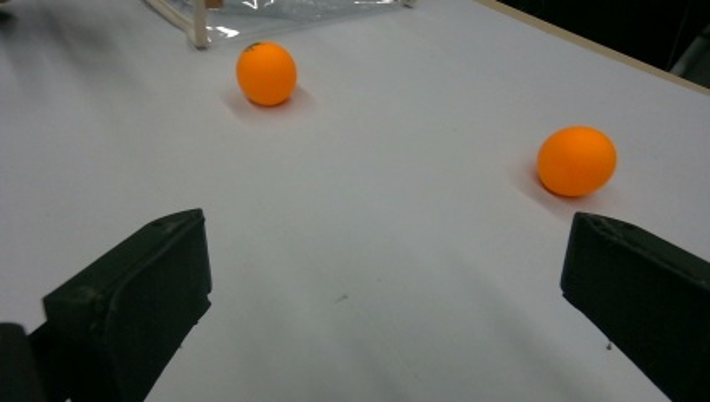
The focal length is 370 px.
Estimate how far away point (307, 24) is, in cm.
35.2
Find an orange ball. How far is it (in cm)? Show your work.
Location: (578, 153)
Opposite edges: (576, 126), (576, 195)
Size in pixels = 195 - 126 = 69 px
Actual size ≈ 3.9 cm
Distance = focal length * actual size / size in pixels = 370 * 3.9 / 69 = 20.9 cm
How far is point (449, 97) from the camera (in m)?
0.284
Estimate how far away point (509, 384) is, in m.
0.142
